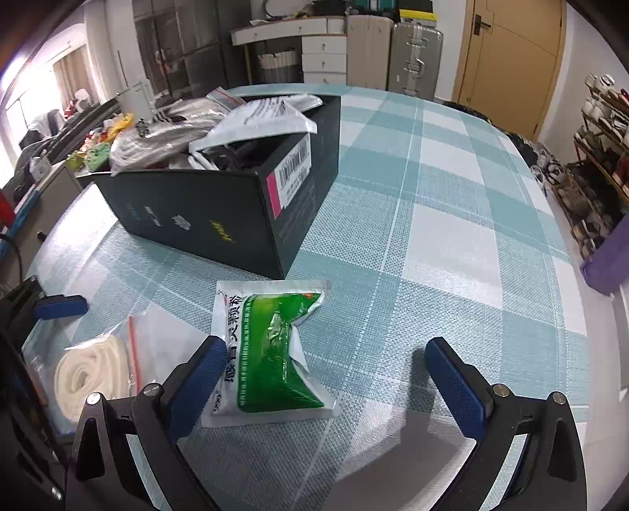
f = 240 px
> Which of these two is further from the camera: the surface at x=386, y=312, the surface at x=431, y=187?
The surface at x=431, y=187.
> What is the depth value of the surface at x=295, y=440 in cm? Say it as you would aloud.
Nine centimetres.
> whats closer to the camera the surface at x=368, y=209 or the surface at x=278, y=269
The surface at x=278, y=269.
